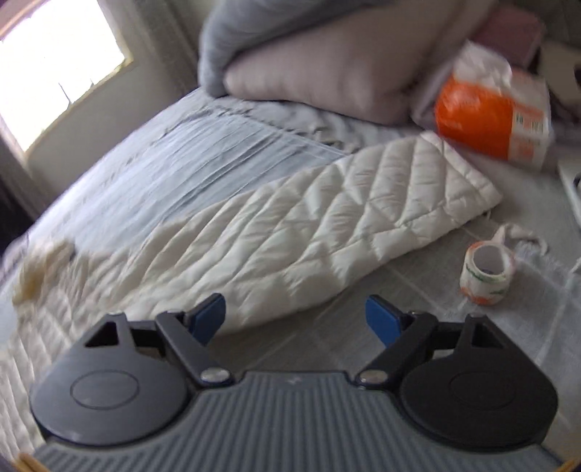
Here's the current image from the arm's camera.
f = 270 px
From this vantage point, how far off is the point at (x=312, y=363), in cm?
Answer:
15.5 centimeters.
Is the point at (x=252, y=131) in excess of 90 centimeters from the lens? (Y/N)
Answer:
N
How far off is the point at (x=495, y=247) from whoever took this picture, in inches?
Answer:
Maybe 5.1 inches.
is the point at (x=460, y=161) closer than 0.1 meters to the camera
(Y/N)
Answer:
N
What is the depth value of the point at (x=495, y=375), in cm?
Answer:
Around 4.5 centimeters.
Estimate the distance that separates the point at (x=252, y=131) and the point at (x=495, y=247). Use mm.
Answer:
Best guess: 418 millimeters.
